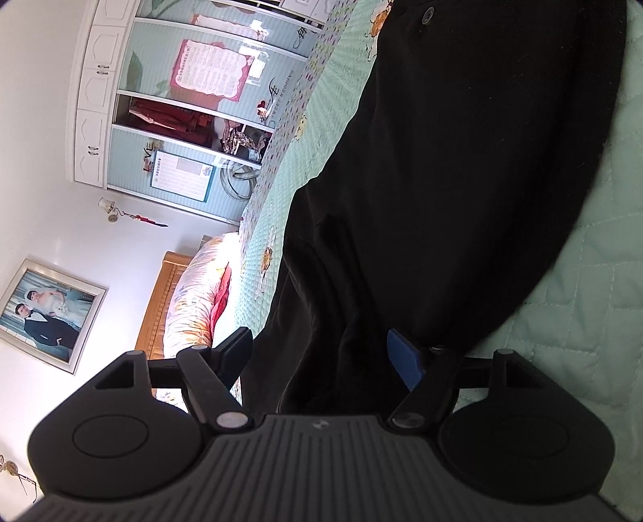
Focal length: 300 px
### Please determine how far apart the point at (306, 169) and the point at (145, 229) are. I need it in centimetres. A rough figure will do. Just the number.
256

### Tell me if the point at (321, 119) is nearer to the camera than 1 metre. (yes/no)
Yes

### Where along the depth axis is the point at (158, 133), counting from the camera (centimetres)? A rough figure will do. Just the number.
226

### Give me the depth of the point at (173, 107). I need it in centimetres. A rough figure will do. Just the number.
219

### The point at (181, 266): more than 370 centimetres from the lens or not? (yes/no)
No

